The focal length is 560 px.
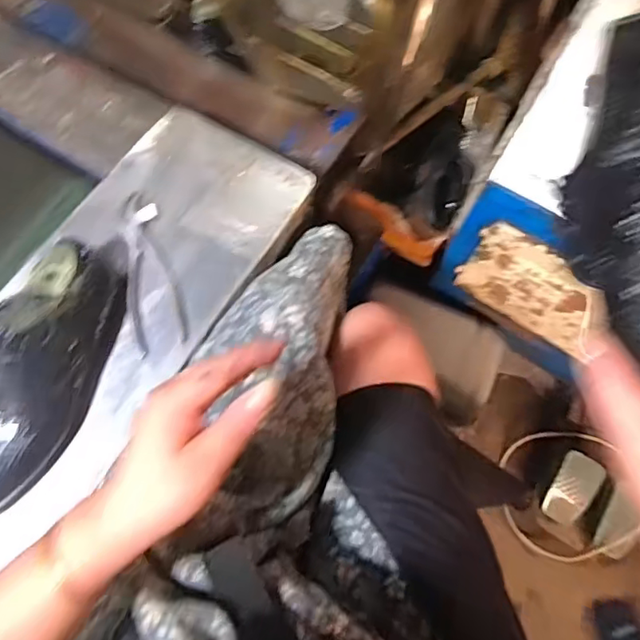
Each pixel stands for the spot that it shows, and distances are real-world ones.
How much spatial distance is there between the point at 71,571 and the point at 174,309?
1.007 feet

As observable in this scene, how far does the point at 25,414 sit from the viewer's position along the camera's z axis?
547mm

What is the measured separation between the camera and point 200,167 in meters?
0.660

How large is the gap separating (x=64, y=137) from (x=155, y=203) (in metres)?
0.167

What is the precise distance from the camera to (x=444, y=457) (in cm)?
61.1

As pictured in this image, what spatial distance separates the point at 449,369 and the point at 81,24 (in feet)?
3.028

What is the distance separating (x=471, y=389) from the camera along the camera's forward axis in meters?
1.177

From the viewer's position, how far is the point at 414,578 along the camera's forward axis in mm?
532

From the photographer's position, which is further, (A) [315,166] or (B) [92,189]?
(A) [315,166]

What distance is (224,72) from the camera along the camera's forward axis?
0.840 meters

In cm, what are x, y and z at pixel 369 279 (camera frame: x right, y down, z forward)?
(10.4, -10.4, 122.4)

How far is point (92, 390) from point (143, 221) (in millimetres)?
191

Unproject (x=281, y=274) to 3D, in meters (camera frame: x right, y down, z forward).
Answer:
(-0.042, -0.056, 0.601)

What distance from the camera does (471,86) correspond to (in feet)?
3.740

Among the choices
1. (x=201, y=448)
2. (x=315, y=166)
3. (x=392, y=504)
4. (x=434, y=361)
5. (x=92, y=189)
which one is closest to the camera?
(x=201, y=448)

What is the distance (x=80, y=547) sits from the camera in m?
0.356

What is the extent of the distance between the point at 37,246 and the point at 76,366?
17.6cm

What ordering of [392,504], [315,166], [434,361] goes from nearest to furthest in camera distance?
[392,504]
[315,166]
[434,361]

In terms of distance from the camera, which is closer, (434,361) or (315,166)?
(315,166)

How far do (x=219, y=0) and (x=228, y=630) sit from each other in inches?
27.03

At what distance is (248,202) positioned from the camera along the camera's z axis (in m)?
0.655

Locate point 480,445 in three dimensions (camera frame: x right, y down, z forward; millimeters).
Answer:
(362, 260, 1378)

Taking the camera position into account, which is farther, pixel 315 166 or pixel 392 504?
pixel 315 166
